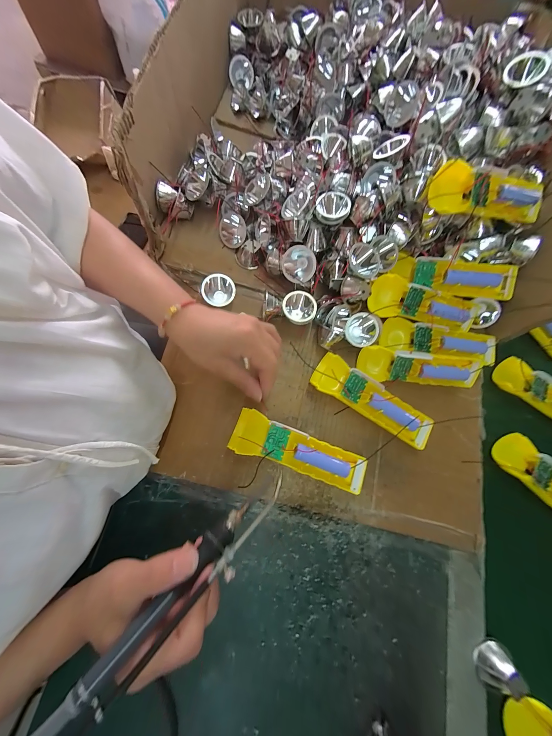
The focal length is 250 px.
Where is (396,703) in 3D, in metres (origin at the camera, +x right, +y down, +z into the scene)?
(0.115, 0.318, 0.240)

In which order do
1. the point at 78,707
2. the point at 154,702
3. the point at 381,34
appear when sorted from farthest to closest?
the point at 381,34 → the point at 154,702 → the point at 78,707

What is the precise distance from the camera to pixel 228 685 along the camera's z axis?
0.799 feet

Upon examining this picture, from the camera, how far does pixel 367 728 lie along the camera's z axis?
23.7 cm

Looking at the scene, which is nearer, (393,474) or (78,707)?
(78,707)

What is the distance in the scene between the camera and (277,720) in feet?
0.778

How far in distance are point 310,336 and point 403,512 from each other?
0.795ft

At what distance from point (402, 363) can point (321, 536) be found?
0.748 ft

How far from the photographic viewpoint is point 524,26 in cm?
31.3

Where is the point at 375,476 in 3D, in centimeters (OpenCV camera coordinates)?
(12.1, 13.2, 30.8)

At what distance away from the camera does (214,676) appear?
246 millimetres

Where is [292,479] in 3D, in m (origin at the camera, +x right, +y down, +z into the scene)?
(0.020, 0.133, 0.303)

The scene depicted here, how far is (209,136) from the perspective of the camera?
1.217 ft

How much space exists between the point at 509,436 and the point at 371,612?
10.31 inches

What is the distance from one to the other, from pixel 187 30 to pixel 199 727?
0.736m

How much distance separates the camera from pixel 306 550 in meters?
0.286

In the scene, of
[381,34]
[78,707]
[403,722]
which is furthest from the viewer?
[381,34]

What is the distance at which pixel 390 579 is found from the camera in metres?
0.279

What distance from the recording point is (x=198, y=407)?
314 mm

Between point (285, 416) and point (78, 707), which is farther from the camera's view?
point (285, 416)

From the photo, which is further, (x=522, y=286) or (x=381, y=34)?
(x=381, y=34)

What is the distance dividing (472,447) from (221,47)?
0.681 m

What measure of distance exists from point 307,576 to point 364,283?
1.134ft
